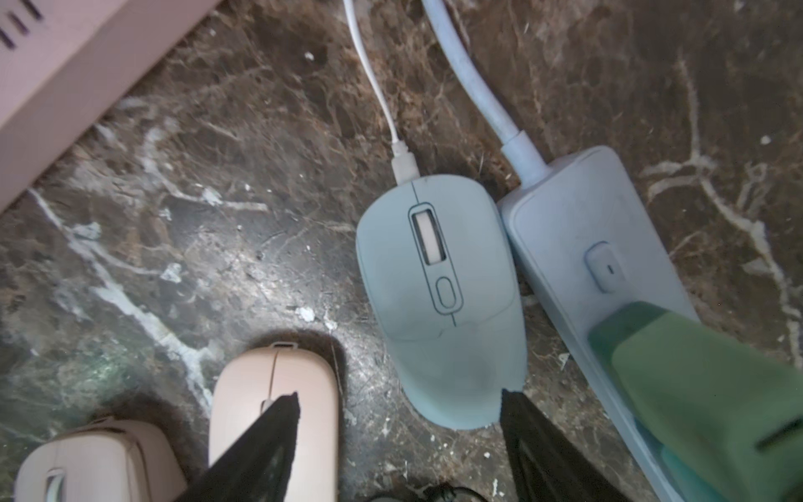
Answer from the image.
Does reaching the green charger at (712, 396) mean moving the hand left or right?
I'd say right.
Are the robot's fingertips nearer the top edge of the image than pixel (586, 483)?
Yes.
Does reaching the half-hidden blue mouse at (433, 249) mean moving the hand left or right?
I'd say right.
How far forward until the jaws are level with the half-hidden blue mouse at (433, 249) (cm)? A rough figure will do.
3 centimeters forward.
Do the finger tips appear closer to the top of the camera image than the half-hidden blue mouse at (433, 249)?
No.
